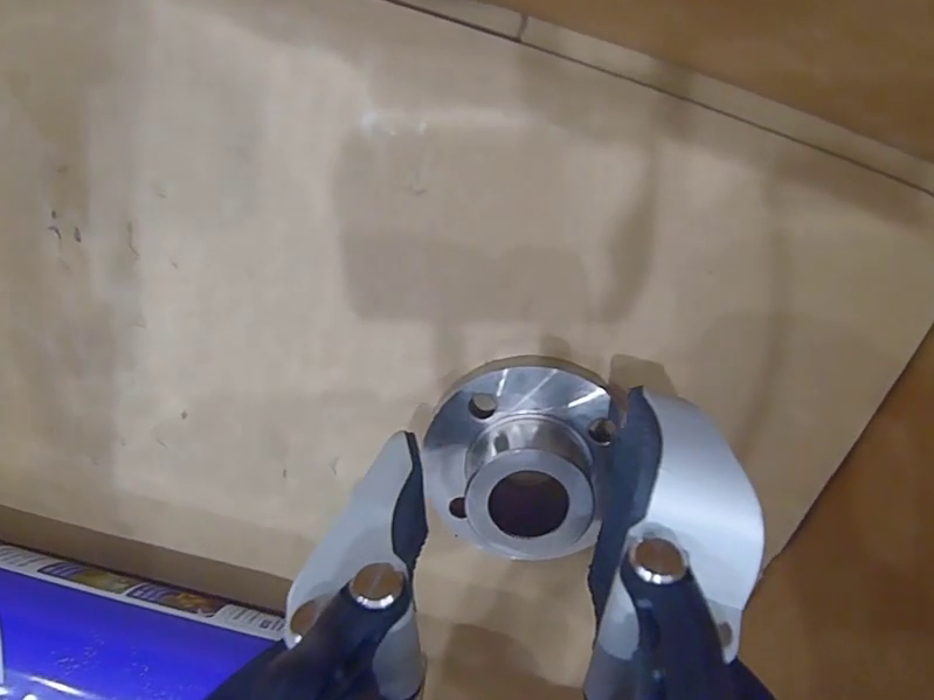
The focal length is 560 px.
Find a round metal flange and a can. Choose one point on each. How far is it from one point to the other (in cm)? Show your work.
Round metal flange: pixel (517, 441), depth ≈ 12.9 cm
Can: pixel (2, 677), depth ≈ 12.3 cm
Gap across the image ≈ 13.3 cm
Depth gap = 12.9 − 12.3 = 0.6 cm
Distance = √(gap across the image² + depth gap²) = √(13.3² + 0.6²) = 13.3 cm
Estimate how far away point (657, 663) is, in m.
0.07
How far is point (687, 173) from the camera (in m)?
0.12
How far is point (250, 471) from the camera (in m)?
0.16
